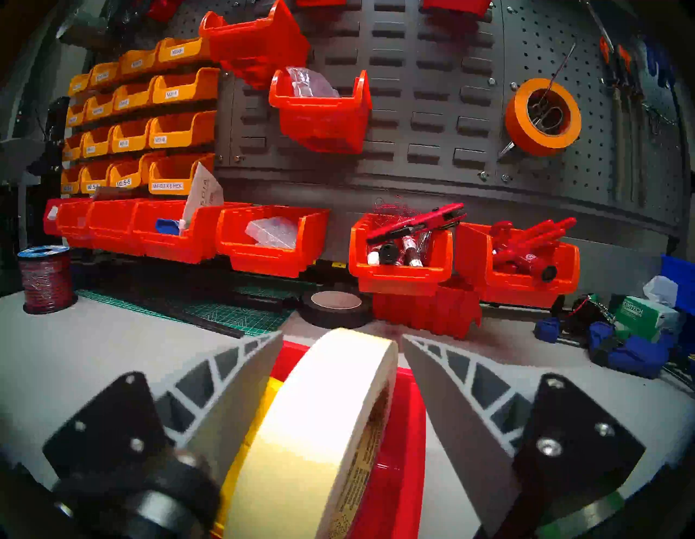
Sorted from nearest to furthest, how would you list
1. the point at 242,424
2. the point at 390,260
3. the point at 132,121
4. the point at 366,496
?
1. the point at 242,424
2. the point at 366,496
3. the point at 390,260
4. the point at 132,121

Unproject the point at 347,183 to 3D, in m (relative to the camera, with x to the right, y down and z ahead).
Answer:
(0.008, -0.140, 0.439)

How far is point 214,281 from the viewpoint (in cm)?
49.8

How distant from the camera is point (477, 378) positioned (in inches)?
3.17

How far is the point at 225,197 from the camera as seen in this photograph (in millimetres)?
482

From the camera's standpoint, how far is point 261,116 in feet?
1.421

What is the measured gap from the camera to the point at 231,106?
0.437 meters

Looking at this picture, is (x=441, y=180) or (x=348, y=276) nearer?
(x=441, y=180)

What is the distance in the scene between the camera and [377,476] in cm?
15.7

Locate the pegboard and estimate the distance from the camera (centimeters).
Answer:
(432,105), 39.0 centimeters

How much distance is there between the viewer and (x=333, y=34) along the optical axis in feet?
1.265

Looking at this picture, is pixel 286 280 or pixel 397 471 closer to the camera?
pixel 397 471

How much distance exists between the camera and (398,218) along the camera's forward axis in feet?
1.317

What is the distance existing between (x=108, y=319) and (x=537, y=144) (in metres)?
0.646

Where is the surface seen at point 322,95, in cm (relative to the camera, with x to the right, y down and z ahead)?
(-2.5, -21.7, 31.6)

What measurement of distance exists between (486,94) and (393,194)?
0.217 m

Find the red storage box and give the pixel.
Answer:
(398, 432)

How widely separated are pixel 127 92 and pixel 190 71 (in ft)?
0.426

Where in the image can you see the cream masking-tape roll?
[319, 425]

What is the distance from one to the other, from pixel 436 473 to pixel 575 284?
0.229 metres
